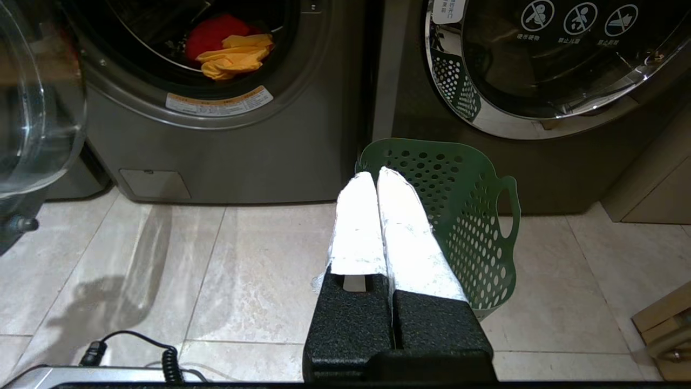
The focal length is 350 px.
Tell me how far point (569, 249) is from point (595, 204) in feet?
0.710

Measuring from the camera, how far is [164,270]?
0.917 metres

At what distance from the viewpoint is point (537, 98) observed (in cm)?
73.4

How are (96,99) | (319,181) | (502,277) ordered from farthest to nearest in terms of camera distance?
(319,181)
(96,99)
(502,277)

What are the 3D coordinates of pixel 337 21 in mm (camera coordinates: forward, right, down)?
(654, -16, -324)

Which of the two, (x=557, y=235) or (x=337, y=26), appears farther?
(x=557, y=235)

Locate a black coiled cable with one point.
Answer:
(170, 365)

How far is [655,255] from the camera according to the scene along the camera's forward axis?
38.21 inches

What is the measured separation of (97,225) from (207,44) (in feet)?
2.040

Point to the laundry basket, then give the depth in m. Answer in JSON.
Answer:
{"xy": [464, 216], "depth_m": 0.840}

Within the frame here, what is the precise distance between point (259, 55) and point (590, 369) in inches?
40.61

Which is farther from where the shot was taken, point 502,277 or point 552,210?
point 552,210

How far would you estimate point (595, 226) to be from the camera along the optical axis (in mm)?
1032

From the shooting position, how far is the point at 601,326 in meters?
0.837

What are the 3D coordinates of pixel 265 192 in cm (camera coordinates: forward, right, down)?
(101.1, -23.1, -0.6)

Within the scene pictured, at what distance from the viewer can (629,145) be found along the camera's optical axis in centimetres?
81.9

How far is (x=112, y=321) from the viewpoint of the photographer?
0.824 meters

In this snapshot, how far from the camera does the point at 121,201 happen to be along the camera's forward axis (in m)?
1.071

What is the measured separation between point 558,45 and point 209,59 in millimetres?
742
